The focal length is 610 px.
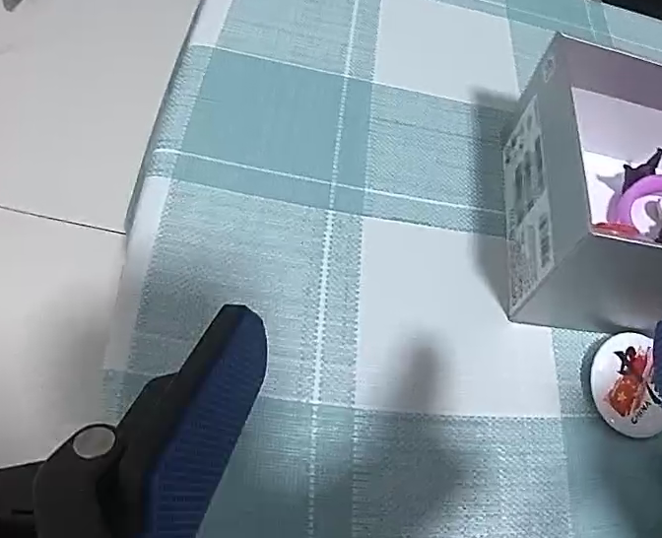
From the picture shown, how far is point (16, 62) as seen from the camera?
0.756 meters

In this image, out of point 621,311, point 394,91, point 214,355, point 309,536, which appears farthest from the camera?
point 394,91

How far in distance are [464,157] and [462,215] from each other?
0.031 meters

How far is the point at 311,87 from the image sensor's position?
25.6 centimetres

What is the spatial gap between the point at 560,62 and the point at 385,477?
0.161m

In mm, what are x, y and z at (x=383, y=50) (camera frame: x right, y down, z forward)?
(23, -104, 276)

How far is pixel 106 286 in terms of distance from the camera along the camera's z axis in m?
0.654

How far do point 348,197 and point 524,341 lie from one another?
86 millimetres

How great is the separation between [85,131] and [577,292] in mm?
695

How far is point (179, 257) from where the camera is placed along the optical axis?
0.209 metres

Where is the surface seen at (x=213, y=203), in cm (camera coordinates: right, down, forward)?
(-4.4, -2.3, 22.1)

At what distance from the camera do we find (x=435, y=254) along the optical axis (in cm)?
22.9

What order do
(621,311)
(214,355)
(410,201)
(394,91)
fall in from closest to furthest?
1. (214,355)
2. (621,311)
3. (410,201)
4. (394,91)

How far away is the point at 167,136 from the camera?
231 mm

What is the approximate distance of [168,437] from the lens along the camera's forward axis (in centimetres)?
8.2

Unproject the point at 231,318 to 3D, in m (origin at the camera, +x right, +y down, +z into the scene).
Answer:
(-0.018, 0.009, 0.110)

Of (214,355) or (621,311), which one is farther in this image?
(621,311)

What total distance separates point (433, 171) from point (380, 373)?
92mm

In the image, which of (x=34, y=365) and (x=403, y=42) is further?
(x=34, y=365)

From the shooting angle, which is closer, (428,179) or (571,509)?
(571,509)

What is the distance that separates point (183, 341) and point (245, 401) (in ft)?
0.309

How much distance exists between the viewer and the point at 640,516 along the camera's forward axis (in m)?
0.186

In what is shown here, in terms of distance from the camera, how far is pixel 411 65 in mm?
275
